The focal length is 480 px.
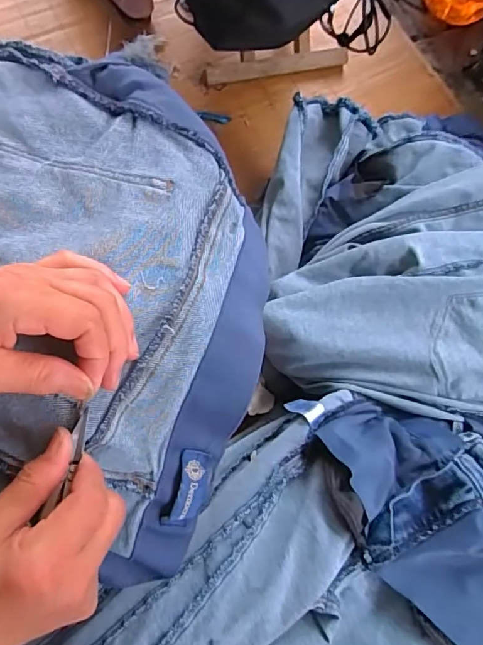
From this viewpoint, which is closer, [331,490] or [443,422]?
[331,490]

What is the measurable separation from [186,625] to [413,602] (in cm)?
23.3

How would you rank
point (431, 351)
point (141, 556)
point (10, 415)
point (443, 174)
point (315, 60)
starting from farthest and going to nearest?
point (315, 60) → point (443, 174) → point (431, 351) → point (141, 556) → point (10, 415)

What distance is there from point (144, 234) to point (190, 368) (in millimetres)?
94

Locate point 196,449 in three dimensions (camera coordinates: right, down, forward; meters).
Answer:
(-0.033, 0.088, 0.324)

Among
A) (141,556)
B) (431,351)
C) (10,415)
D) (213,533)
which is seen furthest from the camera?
(431,351)

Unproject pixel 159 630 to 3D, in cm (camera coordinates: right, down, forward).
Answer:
(-8.4, 31.2, 46.1)

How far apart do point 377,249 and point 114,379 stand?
1.519 feet

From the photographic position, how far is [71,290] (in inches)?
9.99

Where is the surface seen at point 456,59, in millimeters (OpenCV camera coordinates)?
(409, -509, 1039)

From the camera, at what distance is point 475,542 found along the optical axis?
20.38 inches

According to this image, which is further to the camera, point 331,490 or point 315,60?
point 315,60

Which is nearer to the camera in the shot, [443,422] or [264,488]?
[264,488]

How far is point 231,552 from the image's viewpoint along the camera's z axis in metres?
0.501

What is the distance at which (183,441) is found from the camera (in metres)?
0.320

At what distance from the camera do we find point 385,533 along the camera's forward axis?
518mm

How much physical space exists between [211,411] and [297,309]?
32.8 cm

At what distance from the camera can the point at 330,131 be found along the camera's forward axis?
79.4 centimetres

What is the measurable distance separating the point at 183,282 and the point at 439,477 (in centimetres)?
38.5

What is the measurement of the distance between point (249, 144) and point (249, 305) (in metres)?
0.664

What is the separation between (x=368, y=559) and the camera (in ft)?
1.712

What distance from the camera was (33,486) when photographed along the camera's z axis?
0.805 ft

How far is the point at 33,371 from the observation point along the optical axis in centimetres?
24.1
